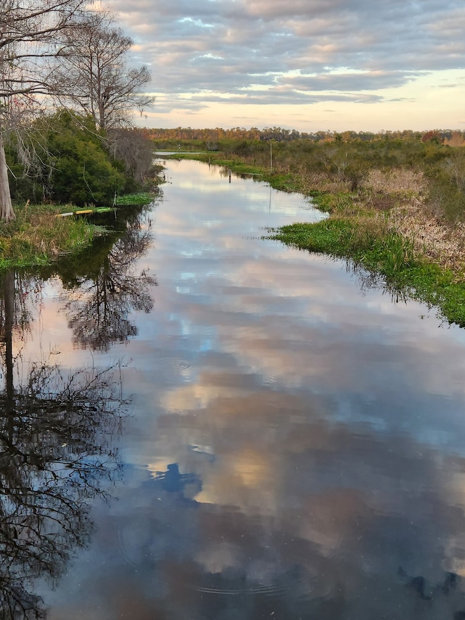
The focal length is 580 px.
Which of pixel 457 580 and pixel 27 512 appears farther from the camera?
pixel 27 512

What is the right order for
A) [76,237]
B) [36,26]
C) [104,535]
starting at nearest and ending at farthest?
[104,535]
[36,26]
[76,237]

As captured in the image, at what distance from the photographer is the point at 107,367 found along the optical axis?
1128 centimetres

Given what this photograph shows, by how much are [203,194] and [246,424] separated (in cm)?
4139

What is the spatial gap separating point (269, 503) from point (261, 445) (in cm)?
146

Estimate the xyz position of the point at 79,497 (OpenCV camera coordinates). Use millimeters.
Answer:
(-1799, 2217, 7051)

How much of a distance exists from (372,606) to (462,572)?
1.10 meters

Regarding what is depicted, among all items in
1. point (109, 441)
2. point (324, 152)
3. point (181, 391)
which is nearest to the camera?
point (109, 441)

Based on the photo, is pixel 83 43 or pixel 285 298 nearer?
pixel 285 298

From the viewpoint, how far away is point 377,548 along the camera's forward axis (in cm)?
601

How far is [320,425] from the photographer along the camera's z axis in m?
8.83

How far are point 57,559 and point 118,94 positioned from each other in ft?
165

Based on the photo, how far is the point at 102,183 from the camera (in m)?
36.6

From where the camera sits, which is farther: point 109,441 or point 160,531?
point 109,441

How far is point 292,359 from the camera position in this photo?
1173cm

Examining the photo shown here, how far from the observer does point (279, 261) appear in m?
21.9

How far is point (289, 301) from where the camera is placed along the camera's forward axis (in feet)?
53.4

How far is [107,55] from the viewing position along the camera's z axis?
159 feet

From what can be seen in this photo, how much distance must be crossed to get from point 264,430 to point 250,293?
8740mm

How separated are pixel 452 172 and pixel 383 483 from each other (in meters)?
36.2

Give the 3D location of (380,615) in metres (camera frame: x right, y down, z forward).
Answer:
(1.31, 2.70, 5.13)

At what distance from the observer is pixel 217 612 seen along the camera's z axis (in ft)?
17.1

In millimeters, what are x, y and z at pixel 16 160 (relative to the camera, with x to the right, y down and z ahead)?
(-11685, -8150, 32165)
